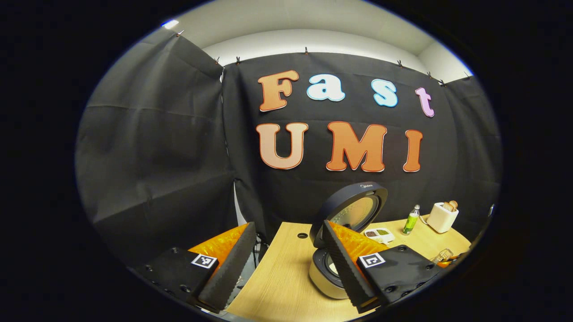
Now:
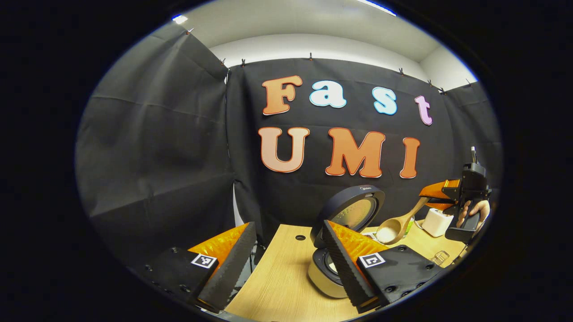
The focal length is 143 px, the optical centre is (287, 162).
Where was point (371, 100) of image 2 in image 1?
[371, 92]
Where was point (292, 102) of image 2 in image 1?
[290, 97]
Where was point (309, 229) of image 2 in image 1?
[310, 227]
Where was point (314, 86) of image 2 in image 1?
[311, 80]
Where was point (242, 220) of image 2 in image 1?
[244, 218]
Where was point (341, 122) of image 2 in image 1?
[341, 116]
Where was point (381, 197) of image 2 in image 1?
[383, 194]
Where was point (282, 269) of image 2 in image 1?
[283, 268]
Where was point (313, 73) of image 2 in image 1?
[309, 67]
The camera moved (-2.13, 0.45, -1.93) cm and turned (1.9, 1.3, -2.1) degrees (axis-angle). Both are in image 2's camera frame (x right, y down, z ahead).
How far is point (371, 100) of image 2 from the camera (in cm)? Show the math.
Match in image 1: (371, 92)
Lens distortion: too large to triangulate
Depth by eye ~ 72.3 cm
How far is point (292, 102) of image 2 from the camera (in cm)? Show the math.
Match in image 1: (290, 97)
Lens distortion: too large to triangulate
Depth by eye ~ 82.6 cm
